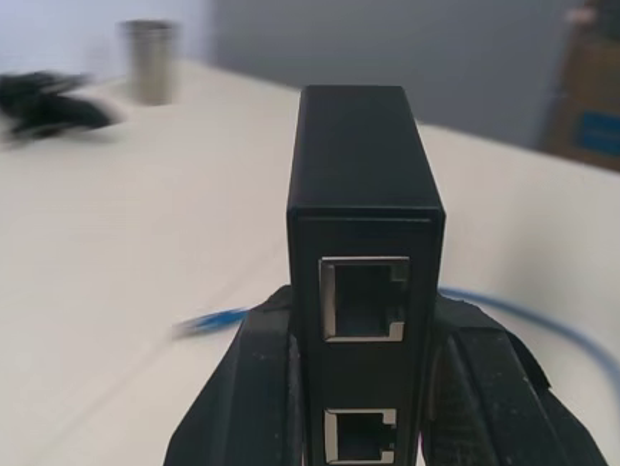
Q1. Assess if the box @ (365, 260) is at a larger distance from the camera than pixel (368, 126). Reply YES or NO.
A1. NO

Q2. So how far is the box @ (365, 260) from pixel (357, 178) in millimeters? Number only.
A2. 12

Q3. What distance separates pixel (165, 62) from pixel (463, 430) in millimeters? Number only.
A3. 745

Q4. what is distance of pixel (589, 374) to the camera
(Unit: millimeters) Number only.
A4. 356

